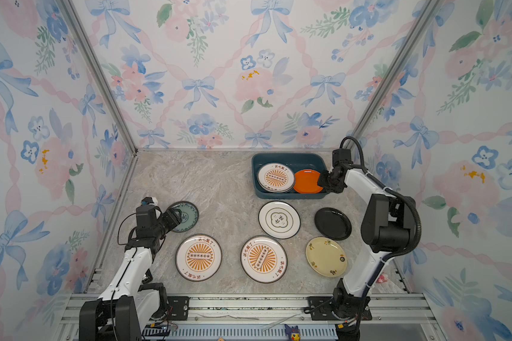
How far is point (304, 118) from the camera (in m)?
1.124
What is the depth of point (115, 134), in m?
1.099
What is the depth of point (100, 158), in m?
0.965
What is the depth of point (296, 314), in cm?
74.9
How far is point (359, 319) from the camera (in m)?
0.731
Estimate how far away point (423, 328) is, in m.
0.726
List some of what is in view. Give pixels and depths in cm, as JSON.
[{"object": "pale yellow plate", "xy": [326, 257], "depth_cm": 86.2}, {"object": "small blue toy figure", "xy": [293, 333], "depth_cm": 68.6}, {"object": "black round plate", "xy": [331, 224], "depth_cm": 94.3}]
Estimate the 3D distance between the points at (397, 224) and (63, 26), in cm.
115.5
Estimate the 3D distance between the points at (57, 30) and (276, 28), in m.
0.738
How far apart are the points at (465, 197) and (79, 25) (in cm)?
134.0
